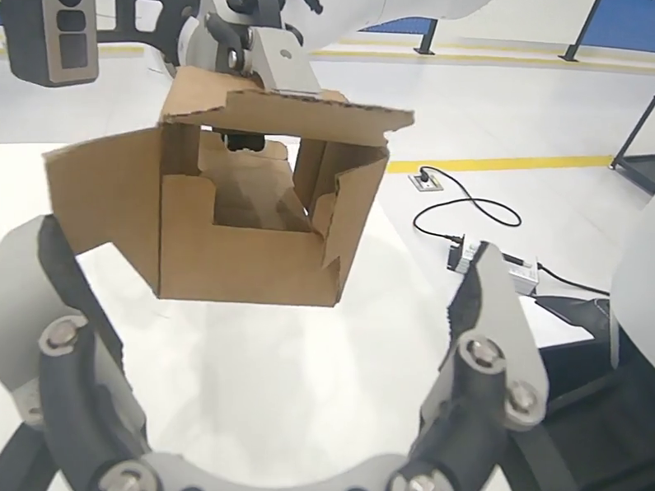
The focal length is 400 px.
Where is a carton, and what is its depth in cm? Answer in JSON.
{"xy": [210, 222], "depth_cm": 14.7}
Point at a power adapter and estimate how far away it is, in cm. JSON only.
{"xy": [459, 251], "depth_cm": 133.1}
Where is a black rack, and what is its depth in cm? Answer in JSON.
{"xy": [646, 170], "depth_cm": 197.2}
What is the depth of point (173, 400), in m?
0.321
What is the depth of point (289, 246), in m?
0.159
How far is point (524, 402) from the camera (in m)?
0.077
